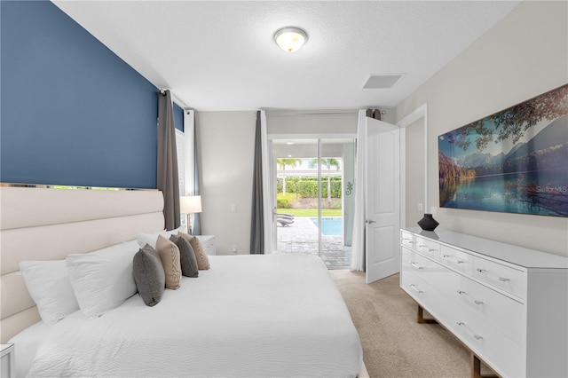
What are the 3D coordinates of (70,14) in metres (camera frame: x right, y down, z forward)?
(-1.68, -1.37, 2.02)

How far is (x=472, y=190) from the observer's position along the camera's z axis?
7.68 ft

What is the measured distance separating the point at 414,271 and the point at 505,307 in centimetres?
110

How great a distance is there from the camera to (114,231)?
2193 mm

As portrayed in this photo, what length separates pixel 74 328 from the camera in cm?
137

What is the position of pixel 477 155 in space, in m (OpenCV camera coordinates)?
(1.73, -0.30, 2.28)

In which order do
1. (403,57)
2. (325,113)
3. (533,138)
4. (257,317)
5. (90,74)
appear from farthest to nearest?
(325,113)
(403,57)
(90,74)
(533,138)
(257,317)

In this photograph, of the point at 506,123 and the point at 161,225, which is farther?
the point at 161,225

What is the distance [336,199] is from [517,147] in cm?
285

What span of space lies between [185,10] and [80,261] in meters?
1.90

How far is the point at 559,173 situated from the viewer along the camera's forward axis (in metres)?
1.58

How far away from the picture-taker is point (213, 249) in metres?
3.98

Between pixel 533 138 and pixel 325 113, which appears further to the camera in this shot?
pixel 325 113

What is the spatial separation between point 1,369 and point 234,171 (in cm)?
355

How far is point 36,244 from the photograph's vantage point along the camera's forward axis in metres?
1.54

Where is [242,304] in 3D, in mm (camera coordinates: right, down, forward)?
(-260, 728, 1611)

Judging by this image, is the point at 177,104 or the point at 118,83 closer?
the point at 118,83

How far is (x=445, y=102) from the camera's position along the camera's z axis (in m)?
2.87

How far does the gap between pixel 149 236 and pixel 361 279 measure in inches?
120

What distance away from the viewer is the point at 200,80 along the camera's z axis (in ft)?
10.5

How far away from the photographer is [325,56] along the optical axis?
104 inches

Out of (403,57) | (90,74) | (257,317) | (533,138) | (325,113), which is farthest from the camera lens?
(325,113)

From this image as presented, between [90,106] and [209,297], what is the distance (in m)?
1.96
